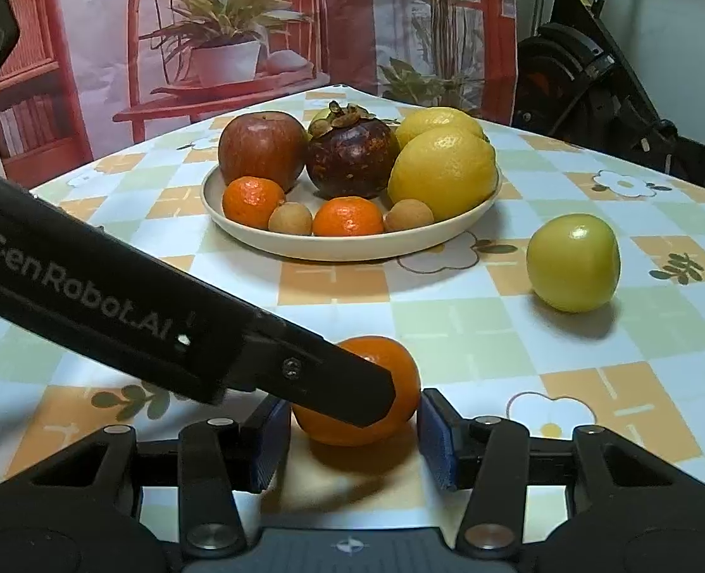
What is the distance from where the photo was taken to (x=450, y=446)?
0.10 meters

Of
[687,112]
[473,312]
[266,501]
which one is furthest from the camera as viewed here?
[687,112]

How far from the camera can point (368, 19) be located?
89.1 centimetres

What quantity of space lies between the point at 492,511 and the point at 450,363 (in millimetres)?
126

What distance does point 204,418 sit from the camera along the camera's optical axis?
167mm

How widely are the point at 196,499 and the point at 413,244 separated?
18.1 cm

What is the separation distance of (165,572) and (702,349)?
0.23m

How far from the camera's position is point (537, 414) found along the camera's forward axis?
0.16 meters

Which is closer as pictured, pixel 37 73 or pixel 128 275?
pixel 128 275

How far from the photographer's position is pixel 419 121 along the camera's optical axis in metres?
0.29

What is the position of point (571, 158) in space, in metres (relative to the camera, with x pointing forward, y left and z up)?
(0.381, -0.197, 0.114)

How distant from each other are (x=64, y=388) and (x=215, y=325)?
154 millimetres

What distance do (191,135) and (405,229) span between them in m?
0.34

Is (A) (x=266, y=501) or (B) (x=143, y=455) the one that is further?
(A) (x=266, y=501)

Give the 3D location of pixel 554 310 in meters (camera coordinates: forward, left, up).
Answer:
(0.210, -0.096, -0.011)

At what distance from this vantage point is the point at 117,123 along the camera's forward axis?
0.82m

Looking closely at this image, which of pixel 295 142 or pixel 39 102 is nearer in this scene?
pixel 295 142

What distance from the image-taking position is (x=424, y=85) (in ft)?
3.32

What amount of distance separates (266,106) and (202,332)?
54.4 centimetres

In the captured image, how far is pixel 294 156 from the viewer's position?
0.29m

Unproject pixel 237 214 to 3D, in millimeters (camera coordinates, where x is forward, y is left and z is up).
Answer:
(259, 65, 41)

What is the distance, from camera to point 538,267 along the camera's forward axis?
20.0 cm

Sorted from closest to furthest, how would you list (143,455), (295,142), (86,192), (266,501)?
(143,455) → (266,501) → (295,142) → (86,192)
